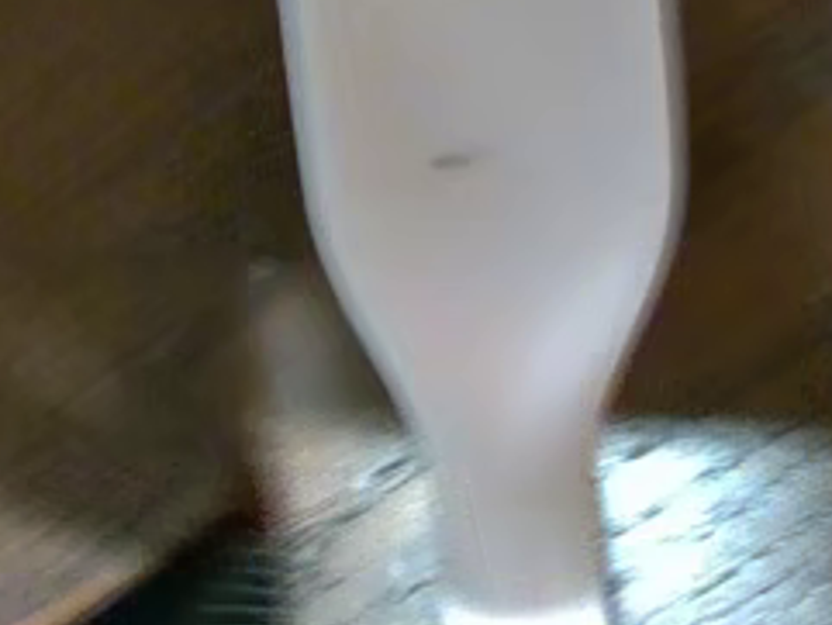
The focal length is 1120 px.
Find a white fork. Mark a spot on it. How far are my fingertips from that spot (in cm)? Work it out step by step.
Where the fingertips would meet: pixel (567, 606), depth ≈ 9.5 cm
White fork: pixel (460, 98), depth ≈ 7.9 cm
Ahead = object depth - fingertip depth = 7.9 - 9.5 = -1.6 cm
Right of the fingertips ≈ -0.7 cm
Down from the fingertips ≈ -4.2 cm
Straight-line distance = sqrt(ahead^2 + right^2 + down^2) = sqrt((-1.6)^2 + (-0.7)^2 + (-4.2)^2) = 4.5 cm
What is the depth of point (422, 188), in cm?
8.0
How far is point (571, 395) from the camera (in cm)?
8.6
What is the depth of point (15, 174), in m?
0.083
